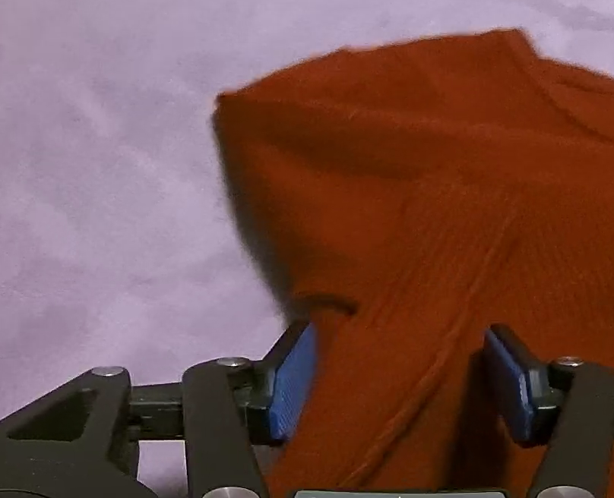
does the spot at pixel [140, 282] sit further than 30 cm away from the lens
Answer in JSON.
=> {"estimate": false}
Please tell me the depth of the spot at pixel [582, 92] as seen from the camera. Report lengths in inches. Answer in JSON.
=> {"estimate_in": 11.6}
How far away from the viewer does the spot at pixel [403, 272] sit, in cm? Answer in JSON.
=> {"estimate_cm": 17.4}
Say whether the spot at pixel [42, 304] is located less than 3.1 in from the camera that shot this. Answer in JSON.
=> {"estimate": false}
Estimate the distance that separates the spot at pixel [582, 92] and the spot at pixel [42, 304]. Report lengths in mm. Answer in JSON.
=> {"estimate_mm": 298}
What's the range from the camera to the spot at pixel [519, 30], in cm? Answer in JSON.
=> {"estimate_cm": 30.9}
